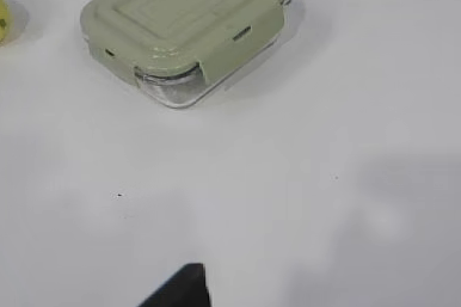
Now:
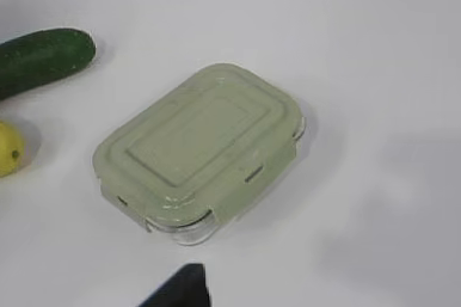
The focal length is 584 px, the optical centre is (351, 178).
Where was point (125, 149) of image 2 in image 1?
[113, 7]
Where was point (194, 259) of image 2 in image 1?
[182, 123]
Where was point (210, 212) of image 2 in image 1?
[198, 65]
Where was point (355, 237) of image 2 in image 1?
[341, 106]
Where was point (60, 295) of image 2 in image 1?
[49, 151]
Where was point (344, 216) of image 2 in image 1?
[331, 88]
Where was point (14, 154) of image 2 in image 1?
[2, 23]
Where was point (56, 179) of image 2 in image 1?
[44, 52]
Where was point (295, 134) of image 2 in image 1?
[282, 1]
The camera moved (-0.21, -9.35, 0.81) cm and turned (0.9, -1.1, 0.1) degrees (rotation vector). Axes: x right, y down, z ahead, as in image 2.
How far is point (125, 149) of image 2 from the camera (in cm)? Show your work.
Same point in image 1: (113, 7)
Lens distortion: small
Corrected for the turn = (113, 7) rotated by (-0.9, 1.1, -0.1) degrees = (127, 19)
Parallax in y = 19 - 149 = -130 px
Pixels from centre = 19 - 178 = -159 px
Depth = (focal length * move down - pixels from centre * move ahead) / parallax = (584 * (-9.35) - (-159) * 0.81) / (-130) = (-5460.4 - (-128.79)) / (-130) = -5331.61 / (-130) = 41.0 cm
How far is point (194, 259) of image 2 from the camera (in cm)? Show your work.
Same point in image 1: (182, 123)
Lens distortion: small
Corrected for the turn = (182, 123) rotated by (-0.9, 1.1, -0.1) degrees = (194, 133)
Parallax in y = 133 - 259 = -126 px
Pixels from centre = 133 - 178 = -45 px
Depth = (focal length * move down - pixels from centre * move ahead) / parallax = (584 * (-9.35) - (-45) * 0.81) / (-126) = (-5460.4 - (-36.45)) / (-126) = -5423.95 / (-126) = 43.0 cm
